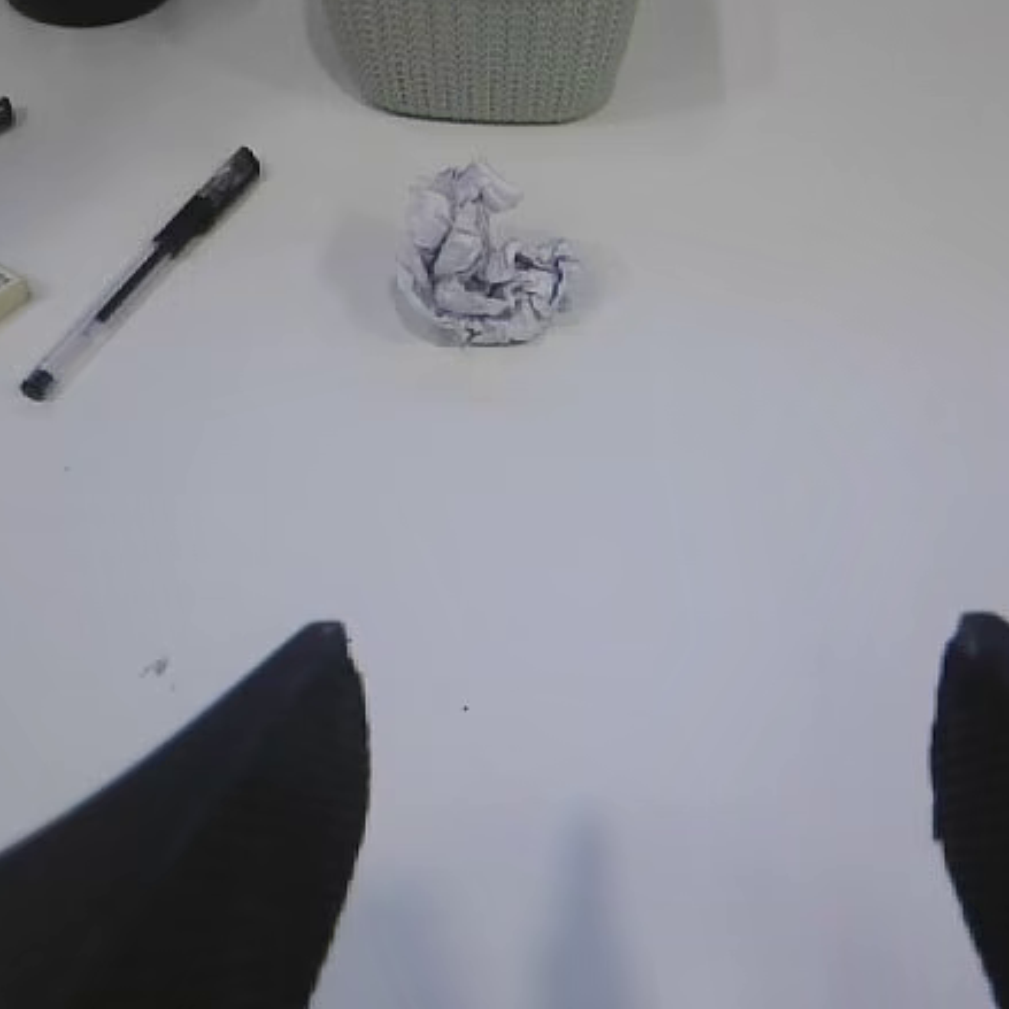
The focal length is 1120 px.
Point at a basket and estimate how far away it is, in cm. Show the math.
Pixel: (465, 10)
Opposite edges: (327, 13), (633, 13)
Apparent size = 633 - 327 = 306 px
Real size ≈ 13.4 cm
Distance from the camera = focal length * real size / apparent size = 1120 * 13.4 / 306 = 49.0 cm
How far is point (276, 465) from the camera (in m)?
0.400
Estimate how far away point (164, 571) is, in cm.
36.9
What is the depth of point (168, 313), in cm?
44.1
